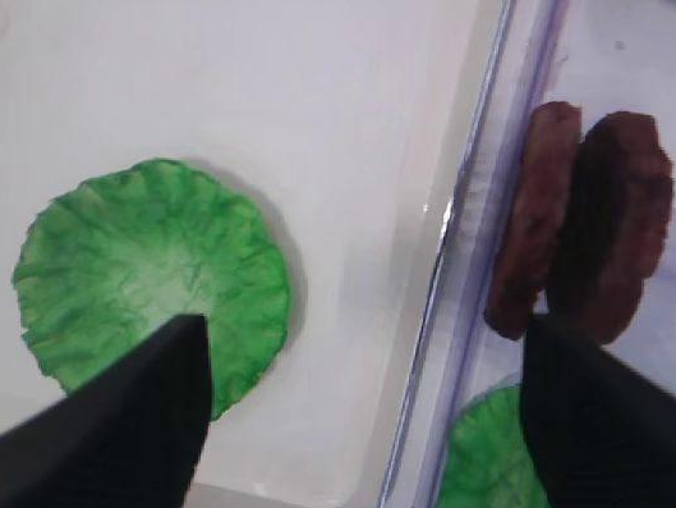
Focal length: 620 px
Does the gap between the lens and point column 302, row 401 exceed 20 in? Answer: no
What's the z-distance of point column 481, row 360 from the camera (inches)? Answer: 11.9 in
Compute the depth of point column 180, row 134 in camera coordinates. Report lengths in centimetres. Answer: 30.0 cm
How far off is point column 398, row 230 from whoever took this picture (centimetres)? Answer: 29.7 cm
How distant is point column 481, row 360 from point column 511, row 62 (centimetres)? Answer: 14.2 cm
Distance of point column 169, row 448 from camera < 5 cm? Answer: no
